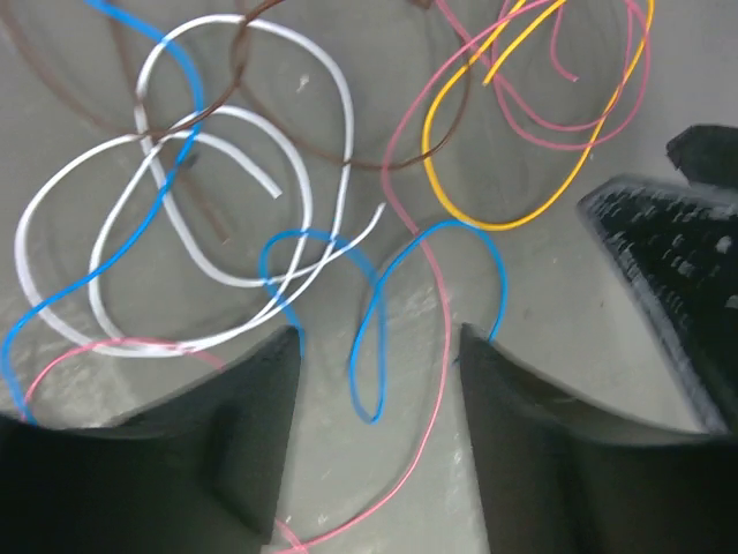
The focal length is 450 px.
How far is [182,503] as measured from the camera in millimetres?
62

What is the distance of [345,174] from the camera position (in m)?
0.189

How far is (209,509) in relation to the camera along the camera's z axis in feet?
0.231

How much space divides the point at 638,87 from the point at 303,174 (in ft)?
0.545

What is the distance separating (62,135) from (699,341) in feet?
0.666

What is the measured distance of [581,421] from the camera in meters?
0.071

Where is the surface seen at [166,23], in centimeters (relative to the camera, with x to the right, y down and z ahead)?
(-7.5, -9.2, 16.1)

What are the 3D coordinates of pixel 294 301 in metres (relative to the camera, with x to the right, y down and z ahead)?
(-0.035, 0.010, 0.195)

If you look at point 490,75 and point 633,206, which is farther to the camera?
point 490,75

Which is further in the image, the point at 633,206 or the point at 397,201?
the point at 397,201

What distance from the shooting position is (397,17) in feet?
0.592

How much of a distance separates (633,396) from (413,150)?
7.51 inches

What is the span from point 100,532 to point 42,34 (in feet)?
0.569

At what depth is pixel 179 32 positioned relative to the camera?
0.531 ft

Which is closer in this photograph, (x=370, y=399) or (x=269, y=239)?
(x=269, y=239)

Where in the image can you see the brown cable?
(403, 166)

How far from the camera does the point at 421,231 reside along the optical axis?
7.97 inches

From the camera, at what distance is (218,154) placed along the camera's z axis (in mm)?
175
